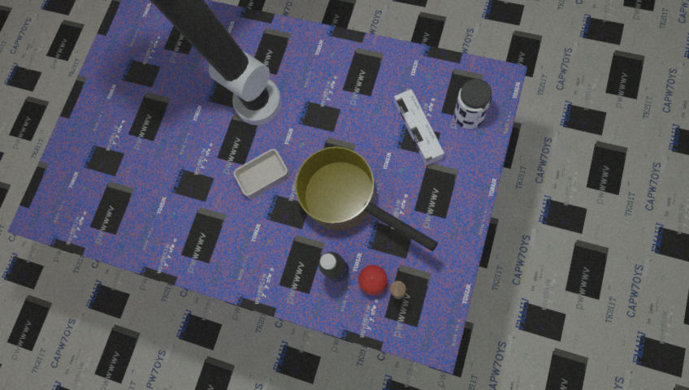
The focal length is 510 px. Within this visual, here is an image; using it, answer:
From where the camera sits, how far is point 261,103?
121.3cm

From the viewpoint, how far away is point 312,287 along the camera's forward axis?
1147mm

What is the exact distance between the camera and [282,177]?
1192mm

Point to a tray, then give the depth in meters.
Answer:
(262,174), 1.225 meters

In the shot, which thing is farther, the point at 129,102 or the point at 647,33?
the point at 647,33

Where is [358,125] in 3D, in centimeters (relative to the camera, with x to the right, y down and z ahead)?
(3.4, -16.6, 123.2)

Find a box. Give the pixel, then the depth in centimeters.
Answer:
[418, 127], 117.6 centimeters

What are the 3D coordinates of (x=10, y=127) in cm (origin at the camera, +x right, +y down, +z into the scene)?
(-139.6, -28.0, 214.8)

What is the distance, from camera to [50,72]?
2.195 meters

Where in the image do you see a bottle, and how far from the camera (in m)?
(334,266), 1.003 m

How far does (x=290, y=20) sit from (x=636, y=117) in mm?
1326

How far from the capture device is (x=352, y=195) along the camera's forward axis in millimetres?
1186

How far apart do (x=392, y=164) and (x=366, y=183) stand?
0.074m

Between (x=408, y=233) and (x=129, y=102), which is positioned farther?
(x=129, y=102)

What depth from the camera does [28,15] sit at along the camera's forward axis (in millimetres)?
2284

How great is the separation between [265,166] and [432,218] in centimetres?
41.3

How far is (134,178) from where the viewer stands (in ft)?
4.141

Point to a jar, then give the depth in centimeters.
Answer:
(473, 103), 108.1 centimeters

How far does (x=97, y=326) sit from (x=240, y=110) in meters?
1.152

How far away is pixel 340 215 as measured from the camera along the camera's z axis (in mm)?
1177

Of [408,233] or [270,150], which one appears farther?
[270,150]
